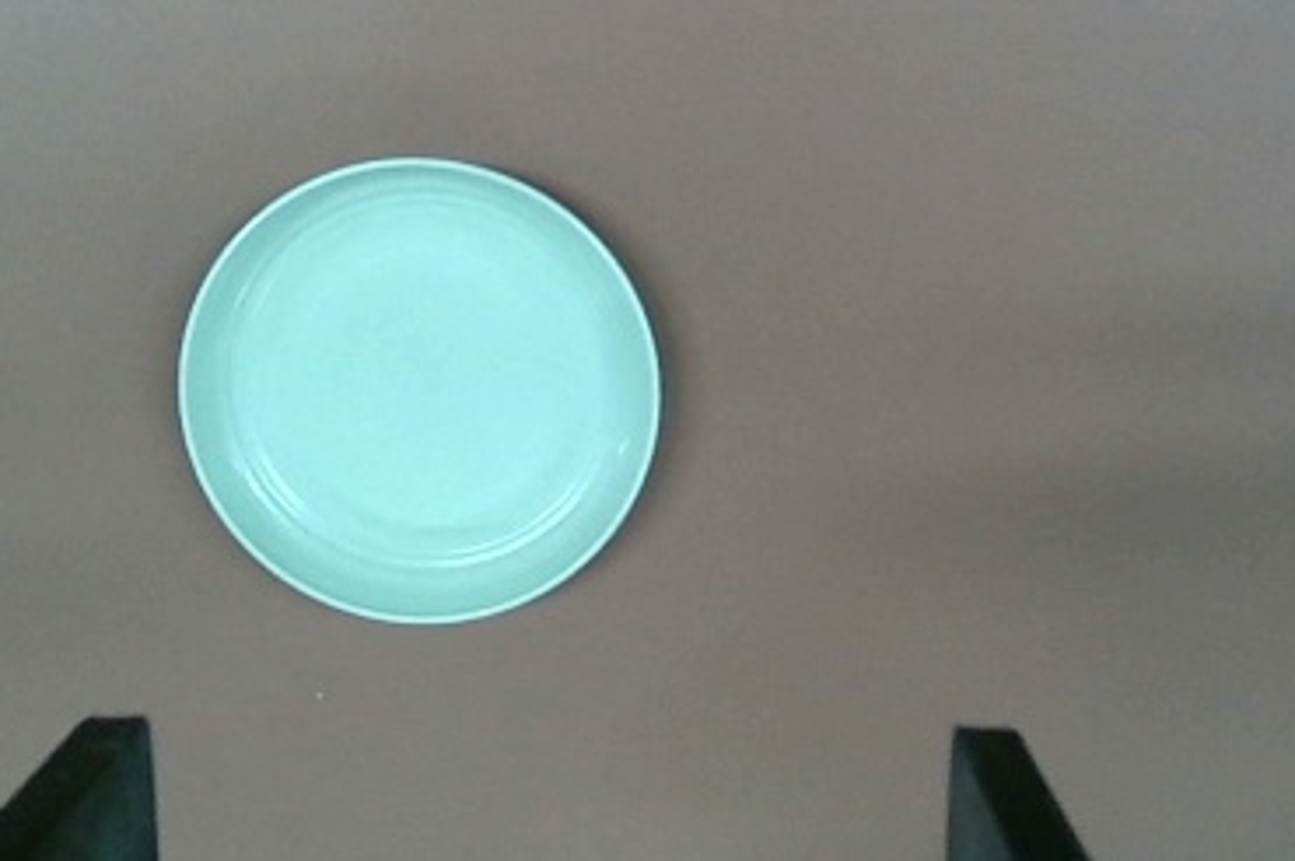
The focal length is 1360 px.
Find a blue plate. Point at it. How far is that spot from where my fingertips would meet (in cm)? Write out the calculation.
Where the fingertips would meet: pixel (563, 757), depth ≈ 16.4 cm
Blue plate: pixel (421, 365), depth ≈ 57.9 cm
Ahead = object depth - fingertip depth = 57.9 - 16.4 = 41.5 cm
Right of the fingertips ≈ -8.8 cm
Down from the fingertips ≈ -1.7 cm
Distance = sqrt(ahead^2 + right^2 + down^2) = sqrt(41.5^2 + (-8.8)^2 + (-1.7)^2) = 42.5 cm
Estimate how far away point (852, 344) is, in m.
0.58
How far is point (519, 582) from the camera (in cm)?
57.9
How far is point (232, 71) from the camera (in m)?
0.56
